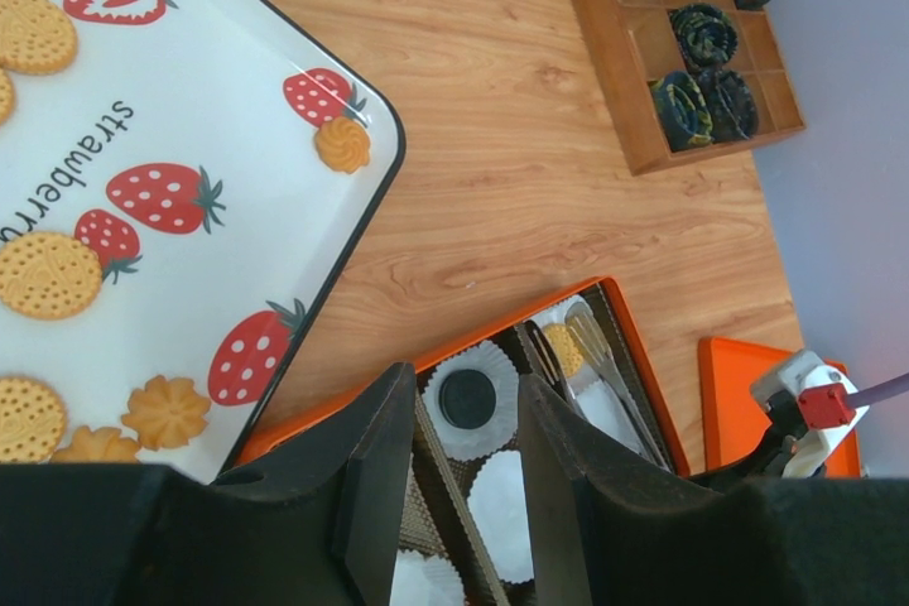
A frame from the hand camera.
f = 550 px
**If pixel size alone were used to judge real size, would that method overestimate or underestimate the golden cookie at (4, 422) relative to the black cookie at (469, 394)?**
Overestimate

**Does the golden cookie at (4, 422) fail to be farther from the camera than the black cookie at (469, 394)?**
Yes

